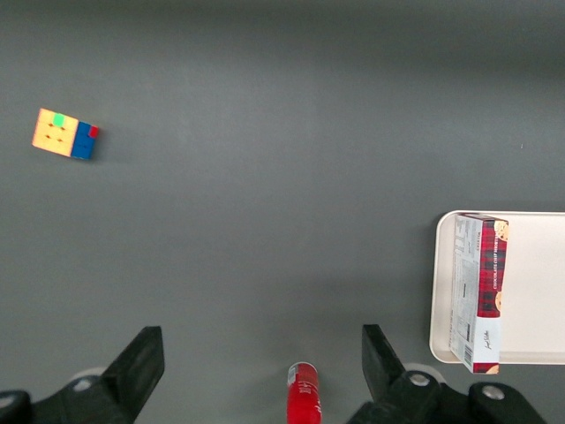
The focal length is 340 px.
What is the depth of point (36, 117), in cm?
55.2
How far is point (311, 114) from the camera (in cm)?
56.1
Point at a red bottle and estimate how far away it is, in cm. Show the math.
Position in the image: (303, 395)
Endpoints: (288, 393), (319, 393)
Size in pixels = 319 − 288 = 31 px
True size ≈ 4.8 cm
Distance = focal length × true size ÷ size in pixels = 340 × 4.8 ÷ 31 = 52.6 cm
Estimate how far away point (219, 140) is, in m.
0.56
